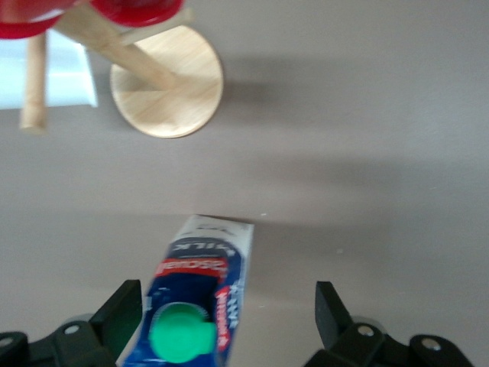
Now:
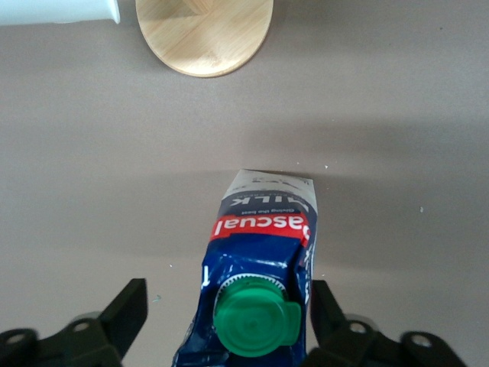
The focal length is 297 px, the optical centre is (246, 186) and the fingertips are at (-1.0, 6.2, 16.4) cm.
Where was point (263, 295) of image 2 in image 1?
[187, 318]
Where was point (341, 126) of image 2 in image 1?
[275, 182]
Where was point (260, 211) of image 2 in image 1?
[193, 256]
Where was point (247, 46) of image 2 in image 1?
[201, 116]
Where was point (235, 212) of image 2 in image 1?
[175, 255]
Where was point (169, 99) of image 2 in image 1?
[134, 153]
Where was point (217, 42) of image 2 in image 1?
[176, 112]
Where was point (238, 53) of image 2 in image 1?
[193, 121]
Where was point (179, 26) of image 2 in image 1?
[145, 97]
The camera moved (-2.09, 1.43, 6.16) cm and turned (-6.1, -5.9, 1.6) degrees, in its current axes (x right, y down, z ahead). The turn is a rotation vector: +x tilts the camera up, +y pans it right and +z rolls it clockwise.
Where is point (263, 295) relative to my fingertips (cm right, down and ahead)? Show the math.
Match in image 1: (187, 318)
Lens distortion: small
Without the rotation = (187, 318) rotated by (6.1, 5.9, -1.6) degrees = (223, 281)
Disparity in x = 223 − 263 = -40 px
Pixels from centre = 223 − 246 = -23 px
Depth = (focal length × move right − pixels from centre × move ahead) ÷ disparity = (297 × (-2.09) − (-23) × 6.16) ÷ (-40) = (-620.73 − (-141.68)) ÷ (-40) = -479.05 ÷ (-40) = 12.0 cm
Right of the camera = (x − centre x) × depth ÷ focal length = (263 − 246) × 12.0 ÷ 297 = 0.7 cm
Down from the camera = (y − centre y) × depth ÷ focal length = (295 − 186) × 12.0 ÷ 297 = 4.4 cm
From the fingertips = (right, down, depth) − fingertips = (0.7, 4.4, 12.0) − (-1.0, 6.2, 16.4) = (1.7, -1.8, -4.4) cm
If I closed now, would that point be between the fingertips? no
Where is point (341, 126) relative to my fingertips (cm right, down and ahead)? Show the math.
Match in image 1: (275, 182)
Lens distortion: small
Without the rotation = (275, 182) rotated by (6.1, 5.9, -1.6) degrees = (306, 149)
Disparity in x = 306 − 341 = -35 px
Pixels from centre = 306 − 246 = 60 px
Depth = (focal length × move right − pixels from centre × move ahead) ÷ disparity = (297 × (-2.09) − 60 × 6.16) ÷ (-35) = (-620.73 − 369.6) ÷ (-35) = -990.33 ÷ (-35) = 28.3 cm
Right of the camera = (x − centre x) × depth ÷ focal length = (341 − 246) × 28.3 ÷ 297 = 9.1 cm
Down from the camera = (y − centre y) × depth ÷ focal length = (126 − 186) × 28.3 ÷ 297 = -5.7 cm
From the fingertips = (right, down, depth) − fingertips = (9.1, -5.7, 28.3) − (-1.0, 6.2, 16.4) = (10.1, -11.9, 11.9) cm
If I closed now, would that point be between the fingertips? no
